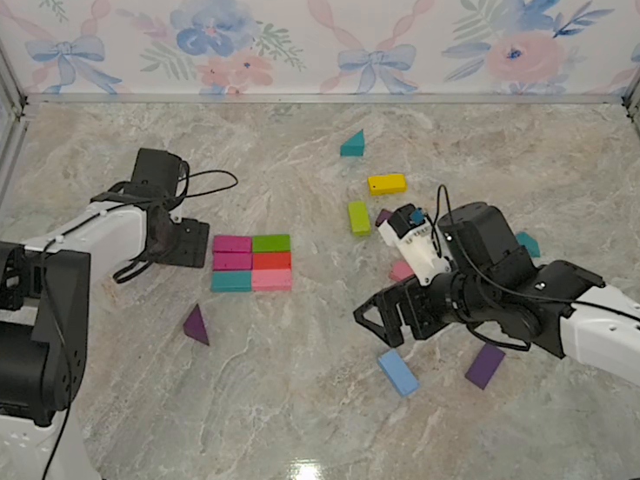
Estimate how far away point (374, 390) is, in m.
0.89
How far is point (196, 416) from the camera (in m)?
0.86
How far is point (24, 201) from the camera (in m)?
1.09
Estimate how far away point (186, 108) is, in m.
1.22
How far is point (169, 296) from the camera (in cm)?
97.5
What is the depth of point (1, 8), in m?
1.11
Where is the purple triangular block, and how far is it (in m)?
(194, 326), 0.923 m
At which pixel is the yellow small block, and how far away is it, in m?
(379, 186), 1.098 m
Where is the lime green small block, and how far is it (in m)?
(359, 213), 1.063 m
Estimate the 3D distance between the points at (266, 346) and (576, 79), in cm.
78.8
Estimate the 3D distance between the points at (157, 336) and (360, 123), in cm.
52.6
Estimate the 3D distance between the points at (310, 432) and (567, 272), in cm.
41.4
